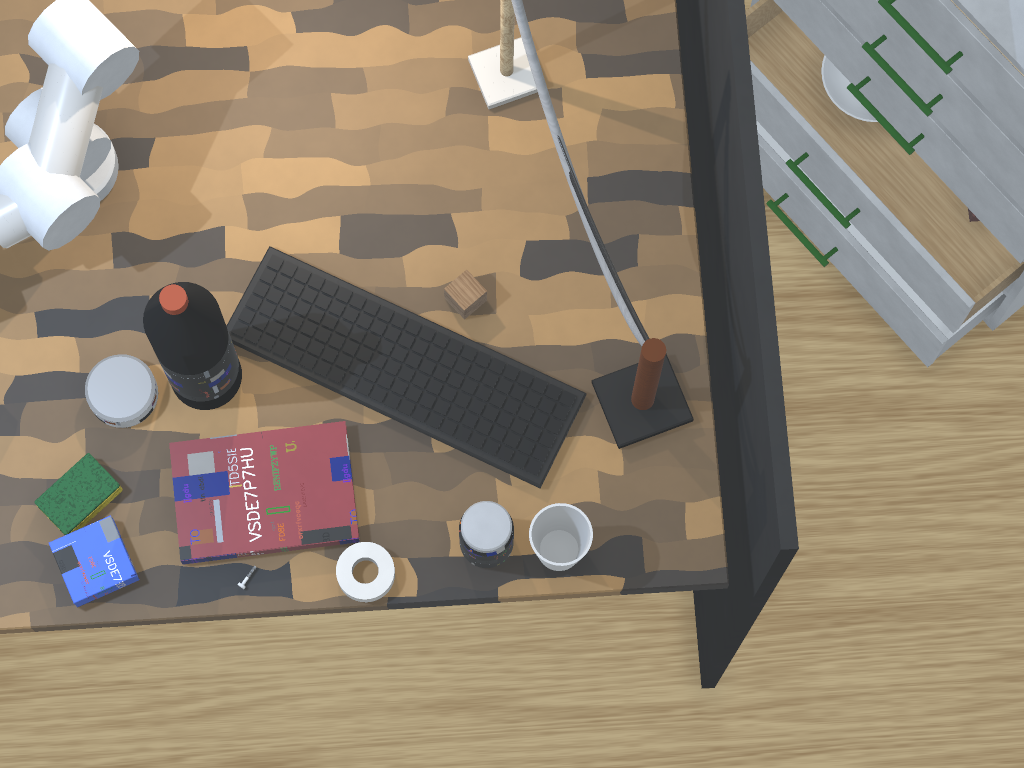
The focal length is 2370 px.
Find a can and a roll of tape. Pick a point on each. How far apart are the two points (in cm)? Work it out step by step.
Can: at (121, 391), depth: about 285.1 cm
Roll of tape: at (358, 556), depth: about 281.4 cm
Gap across the image: about 34.9 cm
Depth gap = 285.1 - 281.4 = 3.7 cm
Straight-line distance = sqrt(gap across the image^2 + depth gap^2) = sqrt(34.9^2 + 3.7^2) = 35.1 cm
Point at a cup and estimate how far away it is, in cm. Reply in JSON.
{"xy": [560, 536], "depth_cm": 283.8}
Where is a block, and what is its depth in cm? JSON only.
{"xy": [465, 294], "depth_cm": 288.5}
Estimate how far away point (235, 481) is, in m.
2.84
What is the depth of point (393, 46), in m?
3.01
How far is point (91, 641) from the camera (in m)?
3.60
